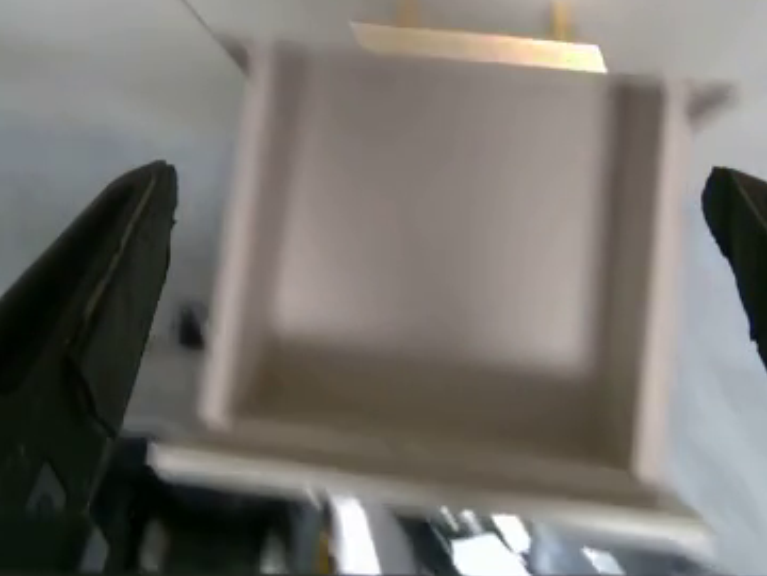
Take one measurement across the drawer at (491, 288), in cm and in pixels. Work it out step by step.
Real size: about 35.3 cm
Edges: (223, 252), (671, 313)
Size in the image = sqrt((671 - 223)^2 + (313 - 252)^2) = 452 px
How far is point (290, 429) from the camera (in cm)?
56.9
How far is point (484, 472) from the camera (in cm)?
50.9
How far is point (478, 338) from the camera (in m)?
0.660
